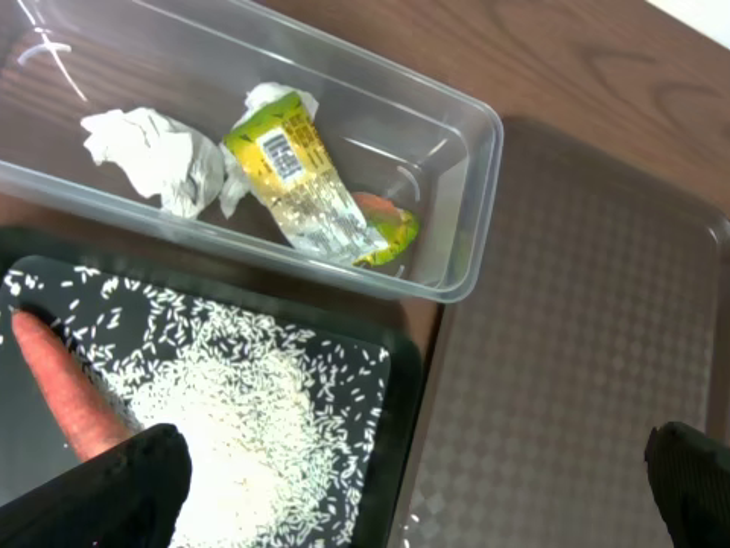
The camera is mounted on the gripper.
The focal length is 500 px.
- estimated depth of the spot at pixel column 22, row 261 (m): 0.323
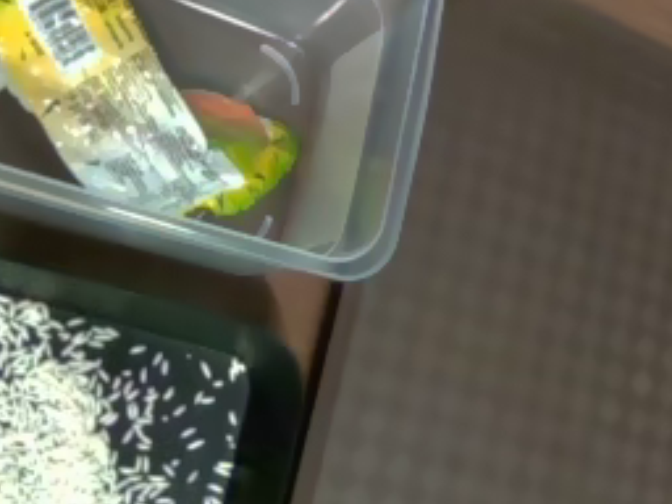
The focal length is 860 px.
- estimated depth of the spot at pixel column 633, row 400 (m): 0.447
